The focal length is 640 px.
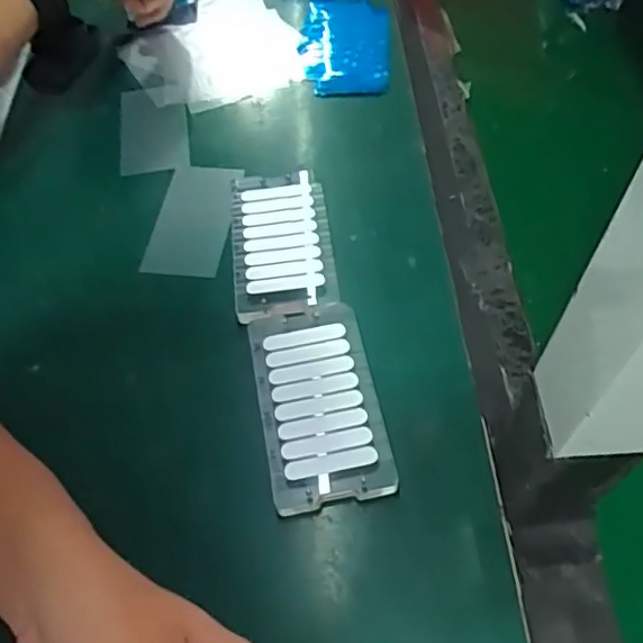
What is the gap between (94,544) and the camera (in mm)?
274

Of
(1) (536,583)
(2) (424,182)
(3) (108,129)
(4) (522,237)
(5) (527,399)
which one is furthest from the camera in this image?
(4) (522,237)

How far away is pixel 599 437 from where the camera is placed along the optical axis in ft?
0.81

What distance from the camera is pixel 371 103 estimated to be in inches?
20.53

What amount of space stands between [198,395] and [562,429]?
0.735 feet

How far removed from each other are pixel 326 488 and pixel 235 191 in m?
0.23

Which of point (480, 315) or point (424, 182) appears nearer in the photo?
point (480, 315)

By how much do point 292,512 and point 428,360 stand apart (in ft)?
0.41

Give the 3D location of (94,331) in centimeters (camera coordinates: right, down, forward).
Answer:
(-14.8, 0.6, 42.2)

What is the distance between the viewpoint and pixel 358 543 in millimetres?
339

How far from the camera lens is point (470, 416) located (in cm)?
37.2

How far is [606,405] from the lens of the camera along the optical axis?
22.2 centimetres

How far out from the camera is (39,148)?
1.691 ft

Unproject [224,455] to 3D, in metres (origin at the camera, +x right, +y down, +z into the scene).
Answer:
(-0.057, 0.078, 0.375)

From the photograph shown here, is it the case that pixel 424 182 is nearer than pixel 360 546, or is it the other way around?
pixel 360 546

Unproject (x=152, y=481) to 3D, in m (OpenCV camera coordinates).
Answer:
(-0.097, 0.092, 0.369)

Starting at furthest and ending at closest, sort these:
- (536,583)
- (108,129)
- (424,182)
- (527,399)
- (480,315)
1. (108,129)
2. (424,182)
3. (480,315)
4. (536,583)
5. (527,399)

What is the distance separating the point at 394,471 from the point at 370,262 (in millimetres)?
155

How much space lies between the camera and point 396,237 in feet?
1.48

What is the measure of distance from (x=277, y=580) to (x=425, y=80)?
0.40 meters

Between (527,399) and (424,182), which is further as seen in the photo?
(424,182)

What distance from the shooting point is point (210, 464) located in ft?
1.22

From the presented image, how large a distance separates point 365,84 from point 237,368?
0.27 meters
